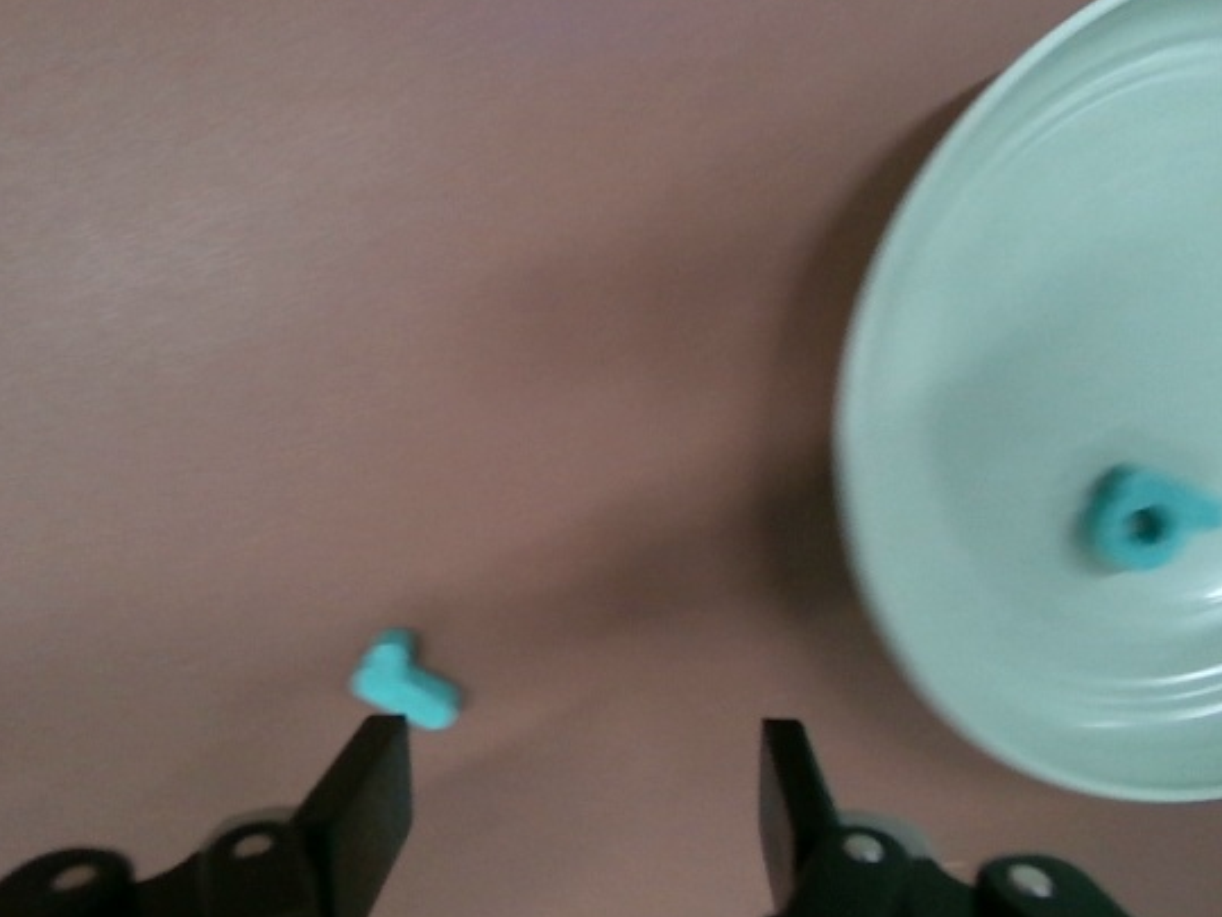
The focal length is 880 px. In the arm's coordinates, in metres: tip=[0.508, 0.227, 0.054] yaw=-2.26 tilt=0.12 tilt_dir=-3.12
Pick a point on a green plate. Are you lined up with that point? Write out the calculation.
Green plate: pixel (1119, 277)
Spot straight below the gripper: (585, 628)
Offset right in the picture ≈ 0.130 m
Offset up in the picture ≈ 0.086 m
Picture right, in the arm's axes = (cos(yaw), sin(yaw)) = (cos(-2.26), sin(-2.26)) = (-0.636, -0.772)
Picture up, in the arm's axes = (-sin(yaw), cos(yaw)) = (0.772, -0.636)
Move = offset right × picture right + offset up × picture up = 0.130 × (-0.636, -0.772) + 0.086 × (0.772, -0.636) = (-0.016, -0.155) m
Target = tip + move = (0.508, 0.227) + (-0.016, -0.155) = (0.492, 0.072) m
Distance to move = √((-0.016)² + (-0.155)²) = 0.156 m
Lined up (within 0.02 m)? 0.156 ≥ 0.02, so no
